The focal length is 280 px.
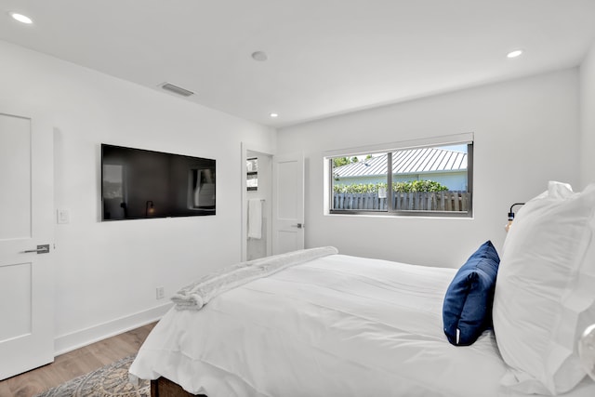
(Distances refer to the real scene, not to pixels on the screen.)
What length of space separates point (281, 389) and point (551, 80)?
3.47 m

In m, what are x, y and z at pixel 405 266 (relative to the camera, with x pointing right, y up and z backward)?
(0.88, -0.55, -2.30)

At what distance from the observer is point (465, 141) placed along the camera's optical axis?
10.3ft

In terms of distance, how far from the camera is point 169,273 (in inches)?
128

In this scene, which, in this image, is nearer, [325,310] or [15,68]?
[325,310]

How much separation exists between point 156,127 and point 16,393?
2.44 metres

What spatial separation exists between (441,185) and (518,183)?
77 cm

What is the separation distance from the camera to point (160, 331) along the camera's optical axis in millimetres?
1599

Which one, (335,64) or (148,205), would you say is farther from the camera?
(148,205)

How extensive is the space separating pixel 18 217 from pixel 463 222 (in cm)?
404

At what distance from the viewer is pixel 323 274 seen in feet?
6.57

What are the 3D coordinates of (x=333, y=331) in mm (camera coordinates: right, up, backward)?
(153, -567, -1214)

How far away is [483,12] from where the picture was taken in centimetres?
185

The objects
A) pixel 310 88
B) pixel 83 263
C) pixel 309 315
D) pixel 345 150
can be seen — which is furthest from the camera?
pixel 345 150

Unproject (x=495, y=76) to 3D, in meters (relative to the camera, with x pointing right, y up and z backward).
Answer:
(1.95, 1.20, -2.79)

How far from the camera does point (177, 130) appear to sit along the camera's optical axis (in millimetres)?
3326

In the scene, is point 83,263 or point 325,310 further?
point 83,263

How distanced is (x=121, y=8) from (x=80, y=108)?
3.94 feet

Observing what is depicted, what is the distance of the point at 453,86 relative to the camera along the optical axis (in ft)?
9.89

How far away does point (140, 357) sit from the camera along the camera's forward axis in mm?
1578

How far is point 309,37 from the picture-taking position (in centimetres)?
213

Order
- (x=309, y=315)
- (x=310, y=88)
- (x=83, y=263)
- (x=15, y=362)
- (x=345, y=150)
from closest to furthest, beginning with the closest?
(x=309, y=315) → (x=15, y=362) → (x=83, y=263) → (x=310, y=88) → (x=345, y=150)

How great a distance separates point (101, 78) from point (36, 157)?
0.97 m
